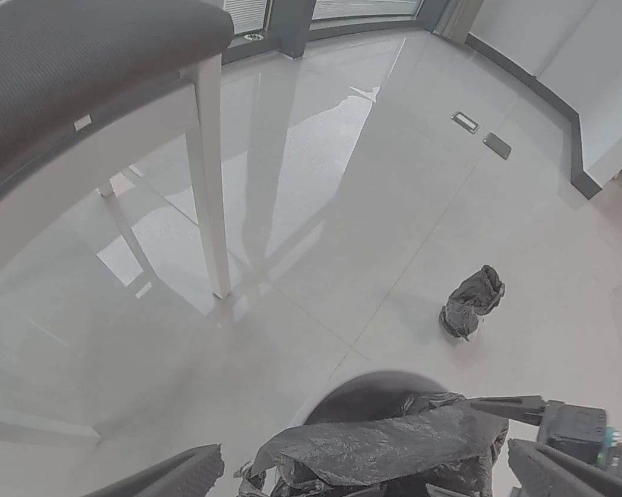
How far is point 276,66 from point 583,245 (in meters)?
1.367

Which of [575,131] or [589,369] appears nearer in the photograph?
[589,369]

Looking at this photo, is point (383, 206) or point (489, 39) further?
point (489, 39)

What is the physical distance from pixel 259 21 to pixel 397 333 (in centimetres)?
123.4

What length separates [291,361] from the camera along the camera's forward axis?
0.510m

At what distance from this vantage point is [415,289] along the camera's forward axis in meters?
0.645

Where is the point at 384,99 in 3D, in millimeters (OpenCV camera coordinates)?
(265, -576, 1111)

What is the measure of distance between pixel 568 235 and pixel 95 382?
146.4 centimetres

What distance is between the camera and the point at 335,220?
28.02 inches

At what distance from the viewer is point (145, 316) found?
19.96 inches

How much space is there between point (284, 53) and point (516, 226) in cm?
108.2

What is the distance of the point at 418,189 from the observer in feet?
2.766

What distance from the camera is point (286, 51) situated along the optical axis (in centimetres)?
114.3

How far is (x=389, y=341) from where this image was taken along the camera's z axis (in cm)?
56.5

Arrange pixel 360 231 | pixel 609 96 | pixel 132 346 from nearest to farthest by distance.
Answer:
pixel 132 346
pixel 360 231
pixel 609 96

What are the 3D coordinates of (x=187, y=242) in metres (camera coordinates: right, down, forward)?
(-0.245, -0.015, 0.604)

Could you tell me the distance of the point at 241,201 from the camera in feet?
2.263

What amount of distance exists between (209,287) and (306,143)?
49.5cm

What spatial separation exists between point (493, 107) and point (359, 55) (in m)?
0.756

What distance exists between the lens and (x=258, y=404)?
1.508 feet

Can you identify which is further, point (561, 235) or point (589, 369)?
point (561, 235)

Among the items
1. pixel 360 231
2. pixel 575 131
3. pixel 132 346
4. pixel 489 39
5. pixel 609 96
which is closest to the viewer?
pixel 132 346

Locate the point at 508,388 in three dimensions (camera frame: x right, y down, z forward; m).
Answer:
(0.436, 0.302, 0.547)
